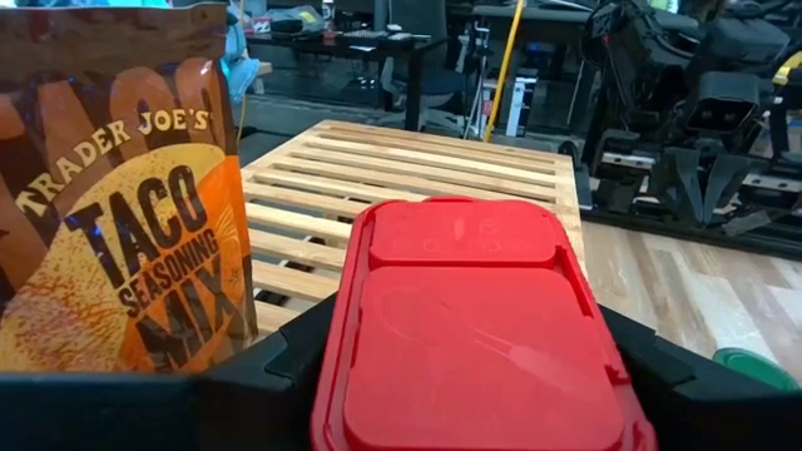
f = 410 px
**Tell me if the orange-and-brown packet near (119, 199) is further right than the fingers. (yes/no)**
No.

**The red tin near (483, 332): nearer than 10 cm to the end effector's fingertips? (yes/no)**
Yes.

